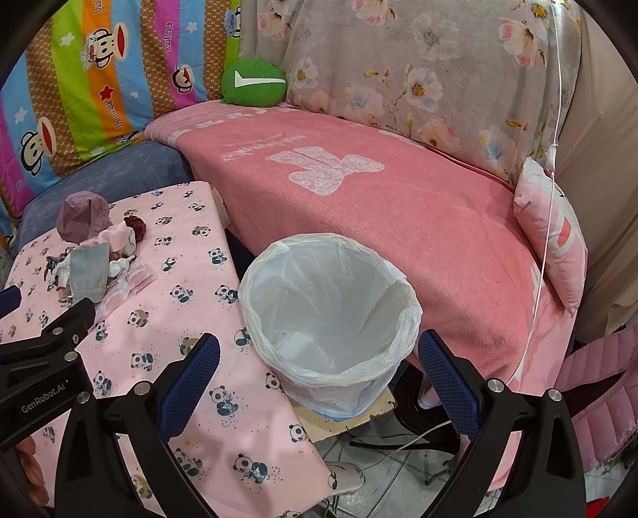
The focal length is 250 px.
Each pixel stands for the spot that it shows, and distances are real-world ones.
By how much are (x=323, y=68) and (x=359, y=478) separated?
4.415ft

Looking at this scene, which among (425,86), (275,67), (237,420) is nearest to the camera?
(237,420)

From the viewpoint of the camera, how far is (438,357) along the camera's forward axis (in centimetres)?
9.0

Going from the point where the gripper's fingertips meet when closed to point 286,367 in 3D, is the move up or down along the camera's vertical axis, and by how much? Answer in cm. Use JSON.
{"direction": "down", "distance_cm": 6.9}

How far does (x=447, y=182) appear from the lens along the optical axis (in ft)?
1.974

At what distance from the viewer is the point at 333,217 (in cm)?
42.5

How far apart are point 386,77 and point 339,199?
2.299 ft

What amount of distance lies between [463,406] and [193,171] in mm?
880

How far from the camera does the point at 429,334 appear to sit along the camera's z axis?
0.100 metres

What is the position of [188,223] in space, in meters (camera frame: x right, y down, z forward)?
(-0.254, -0.086, 0.421)

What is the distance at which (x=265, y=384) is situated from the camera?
250 mm

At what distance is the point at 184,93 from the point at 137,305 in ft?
3.602

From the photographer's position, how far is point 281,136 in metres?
0.696

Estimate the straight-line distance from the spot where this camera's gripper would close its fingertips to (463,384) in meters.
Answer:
0.077

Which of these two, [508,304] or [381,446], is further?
[381,446]

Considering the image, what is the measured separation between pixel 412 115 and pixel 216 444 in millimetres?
1076

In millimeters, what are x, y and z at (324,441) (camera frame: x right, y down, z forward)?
(15, 673, 790)

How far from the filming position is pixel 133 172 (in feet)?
1.965

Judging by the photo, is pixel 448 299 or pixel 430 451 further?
pixel 430 451

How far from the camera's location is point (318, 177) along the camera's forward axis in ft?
1.641

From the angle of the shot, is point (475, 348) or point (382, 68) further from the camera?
point (382, 68)

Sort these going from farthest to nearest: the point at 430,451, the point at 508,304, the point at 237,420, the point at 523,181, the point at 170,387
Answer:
1. the point at 430,451
2. the point at 523,181
3. the point at 508,304
4. the point at 237,420
5. the point at 170,387

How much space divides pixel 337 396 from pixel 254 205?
0.426m

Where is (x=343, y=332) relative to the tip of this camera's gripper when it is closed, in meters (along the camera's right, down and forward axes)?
(0.047, 0.100, 0.389)

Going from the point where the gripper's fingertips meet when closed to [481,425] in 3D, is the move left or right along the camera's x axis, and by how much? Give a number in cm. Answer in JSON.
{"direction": "right", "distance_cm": 5.0}

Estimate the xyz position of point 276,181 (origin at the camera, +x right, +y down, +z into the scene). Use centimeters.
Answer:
(-9.0, -17.9, 48.1)

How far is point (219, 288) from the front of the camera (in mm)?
331
